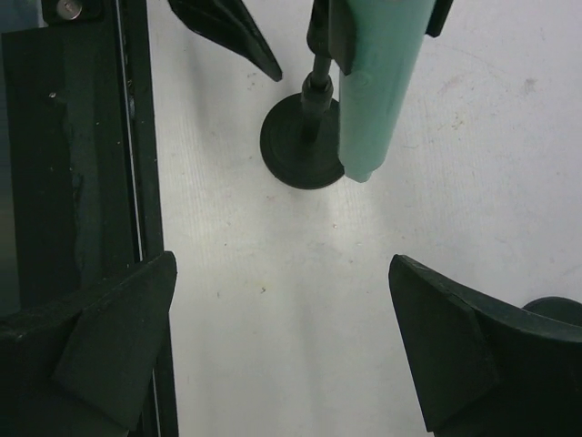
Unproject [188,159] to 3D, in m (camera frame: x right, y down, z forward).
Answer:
(-0.115, -0.066, 0.410)

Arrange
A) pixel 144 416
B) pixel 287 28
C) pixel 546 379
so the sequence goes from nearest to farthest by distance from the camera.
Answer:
pixel 546 379 → pixel 144 416 → pixel 287 28

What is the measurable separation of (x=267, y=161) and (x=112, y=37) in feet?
0.793

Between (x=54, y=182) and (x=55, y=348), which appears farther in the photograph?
(x=54, y=182)

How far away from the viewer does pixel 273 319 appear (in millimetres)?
393

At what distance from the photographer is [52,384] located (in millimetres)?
71

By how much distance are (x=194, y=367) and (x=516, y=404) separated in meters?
0.376

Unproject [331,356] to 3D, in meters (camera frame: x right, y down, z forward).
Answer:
(0.046, 0.151, 0.389)

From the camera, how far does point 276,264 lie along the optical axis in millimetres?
398

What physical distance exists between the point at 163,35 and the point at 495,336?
467mm

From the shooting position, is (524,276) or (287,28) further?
(287,28)

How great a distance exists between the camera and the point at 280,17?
423 millimetres

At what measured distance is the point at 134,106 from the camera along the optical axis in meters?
0.420

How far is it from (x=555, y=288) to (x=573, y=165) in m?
0.141

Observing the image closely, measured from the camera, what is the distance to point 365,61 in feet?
0.485

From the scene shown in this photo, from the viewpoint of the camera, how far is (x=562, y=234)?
397mm

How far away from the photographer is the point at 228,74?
0.418 m

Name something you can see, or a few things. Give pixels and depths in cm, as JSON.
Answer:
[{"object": "black mounting rail", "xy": [73, 155], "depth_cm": 41.0}, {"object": "green microphone", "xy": [377, 82], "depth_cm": 15.7}]
